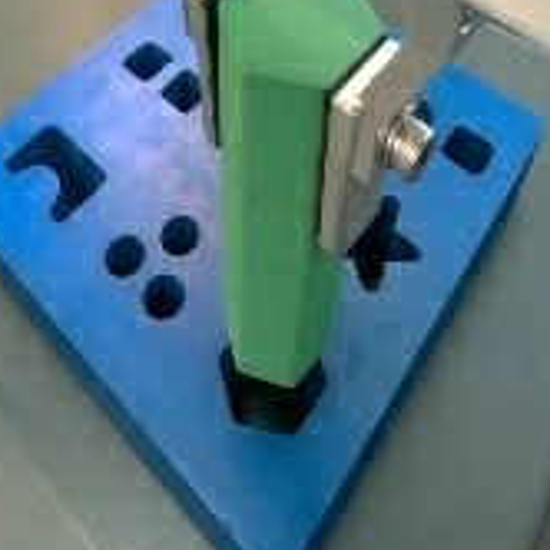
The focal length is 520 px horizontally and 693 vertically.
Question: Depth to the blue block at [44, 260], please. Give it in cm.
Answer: 23.7

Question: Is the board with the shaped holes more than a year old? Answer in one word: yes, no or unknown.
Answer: unknown

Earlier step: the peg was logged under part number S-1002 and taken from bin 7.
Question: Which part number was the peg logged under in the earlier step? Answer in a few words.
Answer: Part number S-1002

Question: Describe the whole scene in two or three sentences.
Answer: A metal gripper holds a long green faceted peg above a blue board with holes of various shapes. The peg's lower end is at a hexagonal hole in the board. The board rests on a plain grey surface.

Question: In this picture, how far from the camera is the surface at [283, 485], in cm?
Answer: 19.2

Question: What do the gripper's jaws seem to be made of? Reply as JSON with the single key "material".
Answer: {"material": "metal"}

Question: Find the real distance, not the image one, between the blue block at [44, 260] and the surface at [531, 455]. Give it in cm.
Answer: 24.1

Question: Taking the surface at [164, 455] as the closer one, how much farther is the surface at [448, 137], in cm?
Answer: 8.5

